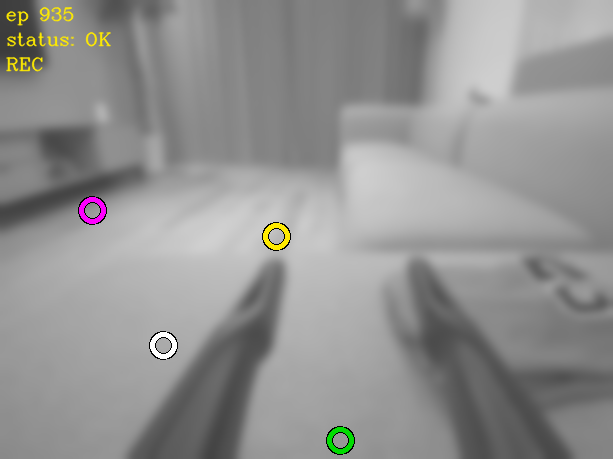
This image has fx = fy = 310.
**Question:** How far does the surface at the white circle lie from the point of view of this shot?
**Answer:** 0.9 ft

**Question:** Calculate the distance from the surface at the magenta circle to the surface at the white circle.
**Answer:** 6.9 ft

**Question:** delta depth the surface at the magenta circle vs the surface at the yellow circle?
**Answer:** 1.5 ft

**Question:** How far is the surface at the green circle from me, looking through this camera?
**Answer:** 0.6 ft

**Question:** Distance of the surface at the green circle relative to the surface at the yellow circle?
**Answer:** 4.5 ft

